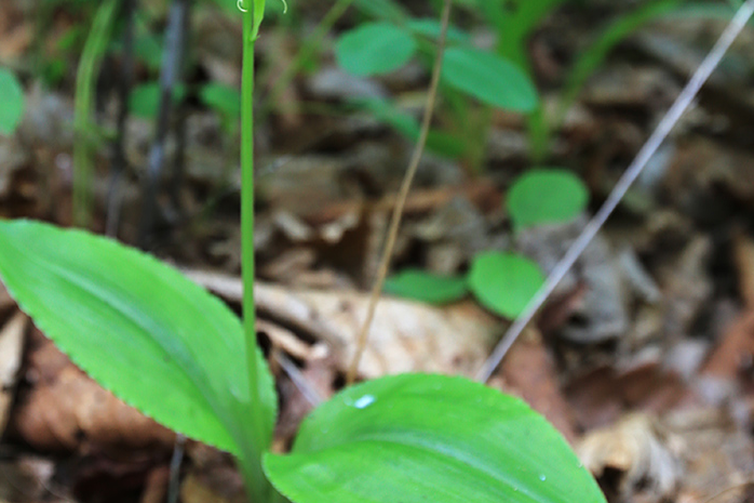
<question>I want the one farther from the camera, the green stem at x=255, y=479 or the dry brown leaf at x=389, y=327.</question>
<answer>the dry brown leaf</answer>
